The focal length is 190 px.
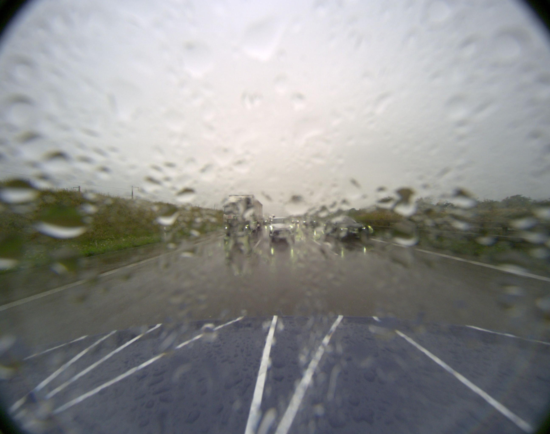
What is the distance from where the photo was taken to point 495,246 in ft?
20.6

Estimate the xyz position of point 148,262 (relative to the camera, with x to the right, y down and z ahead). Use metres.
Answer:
(-5.15, 1.76, 7.81)

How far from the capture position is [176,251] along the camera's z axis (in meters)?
10.4

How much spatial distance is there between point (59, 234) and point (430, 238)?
19817 mm

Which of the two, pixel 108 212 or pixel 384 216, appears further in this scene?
pixel 108 212

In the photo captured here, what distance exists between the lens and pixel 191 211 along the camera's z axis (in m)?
34.3

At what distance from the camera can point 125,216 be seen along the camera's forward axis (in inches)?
740

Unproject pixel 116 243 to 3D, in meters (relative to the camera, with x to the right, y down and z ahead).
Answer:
(-9.70, 1.46, 11.73)

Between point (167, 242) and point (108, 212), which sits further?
point (108, 212)

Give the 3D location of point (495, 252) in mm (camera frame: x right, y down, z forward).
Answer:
(7084, 1074, 6232)

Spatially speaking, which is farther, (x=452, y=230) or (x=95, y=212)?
(x=95, y=212)

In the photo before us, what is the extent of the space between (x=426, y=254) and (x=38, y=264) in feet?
51.0

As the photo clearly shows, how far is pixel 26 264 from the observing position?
7.35m

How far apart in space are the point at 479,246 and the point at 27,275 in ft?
52.6

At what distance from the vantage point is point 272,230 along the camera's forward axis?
1367 cm

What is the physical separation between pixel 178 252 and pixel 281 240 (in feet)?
22.1

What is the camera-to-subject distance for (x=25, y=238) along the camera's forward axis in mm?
9858

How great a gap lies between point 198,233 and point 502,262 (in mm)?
22004

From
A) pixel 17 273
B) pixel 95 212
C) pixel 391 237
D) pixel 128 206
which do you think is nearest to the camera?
pixel 17 273

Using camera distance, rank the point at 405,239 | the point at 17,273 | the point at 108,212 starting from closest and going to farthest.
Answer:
1. the point at 17,273
2. the point at 405,239
3. the point at 108,212

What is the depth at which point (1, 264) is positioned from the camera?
663 cm

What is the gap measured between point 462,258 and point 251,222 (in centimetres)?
1434

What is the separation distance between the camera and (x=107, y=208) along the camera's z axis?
1798 cm
